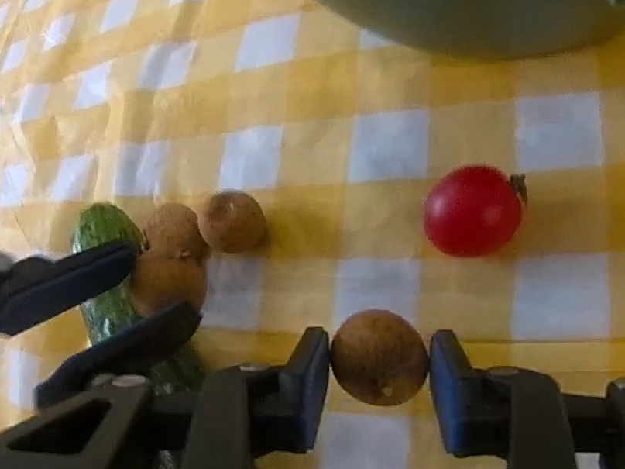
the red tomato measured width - 3 cm.
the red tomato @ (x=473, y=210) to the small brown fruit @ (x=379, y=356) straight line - 6 cm.
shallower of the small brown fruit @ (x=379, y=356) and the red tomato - The small brown fruit.
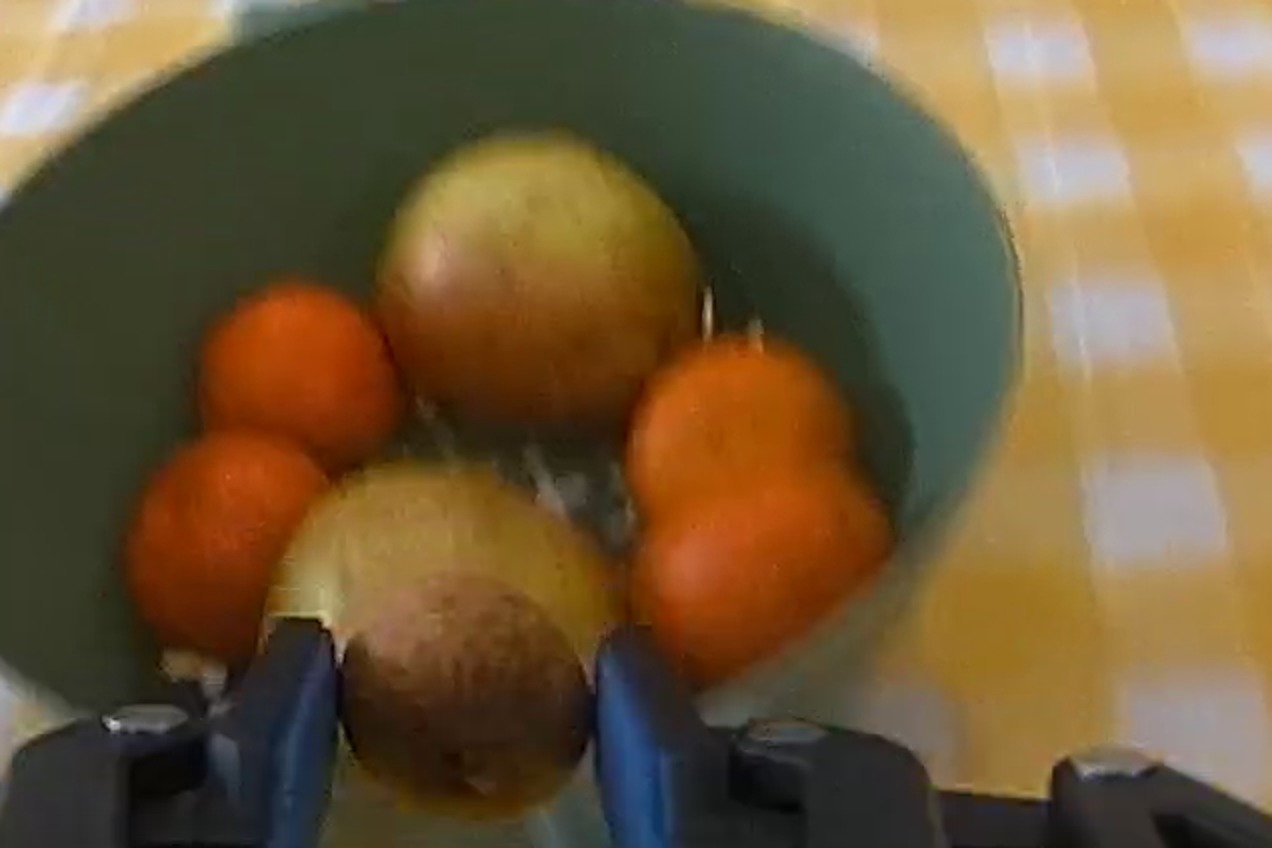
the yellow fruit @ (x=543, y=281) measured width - 7 cm.
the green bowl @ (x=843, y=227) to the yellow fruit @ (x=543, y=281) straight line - 6 cm.
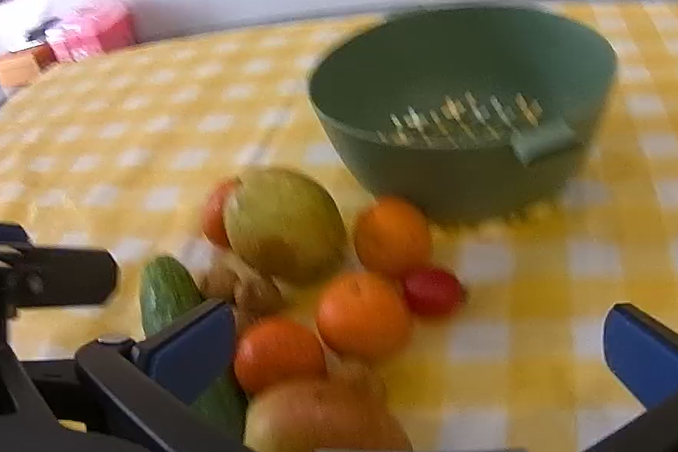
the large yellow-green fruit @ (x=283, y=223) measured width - 7 cm.
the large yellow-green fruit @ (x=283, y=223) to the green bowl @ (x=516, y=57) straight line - 24 cm.
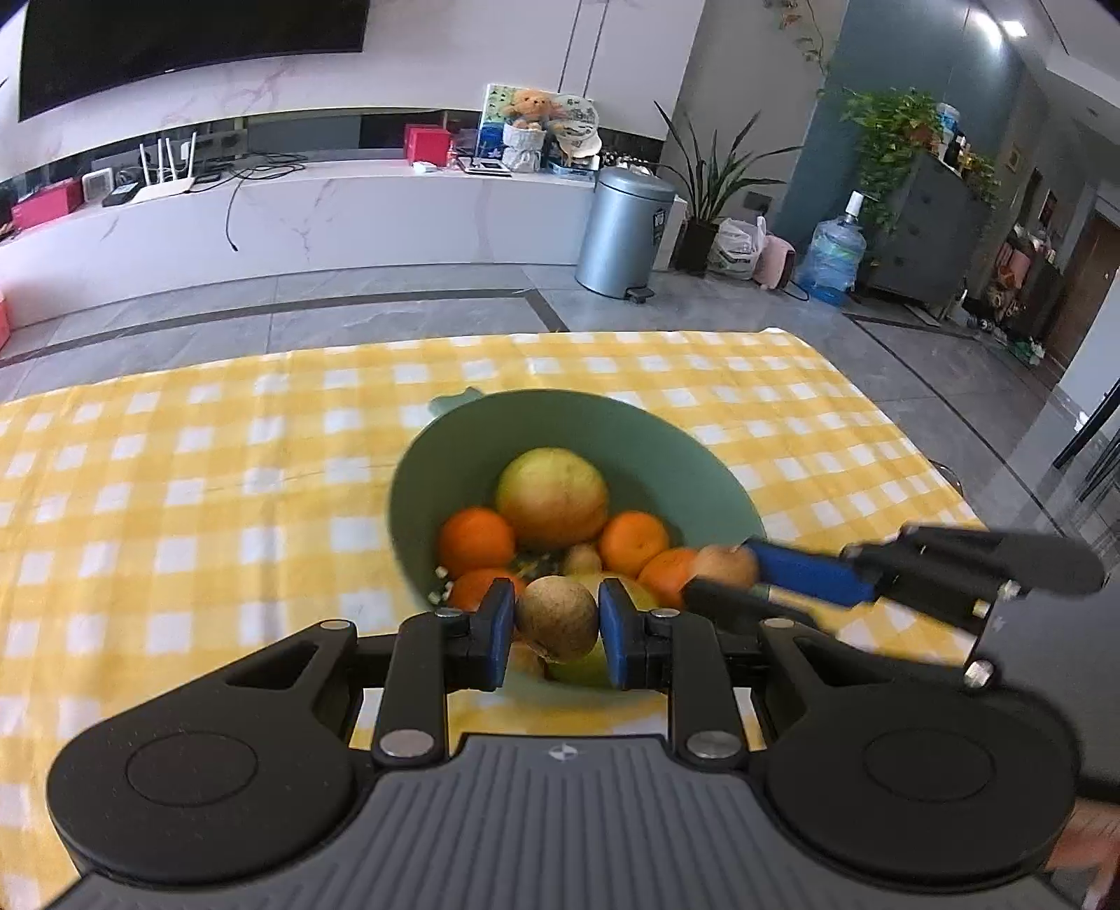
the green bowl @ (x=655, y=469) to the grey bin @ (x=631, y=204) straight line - 136 cm.
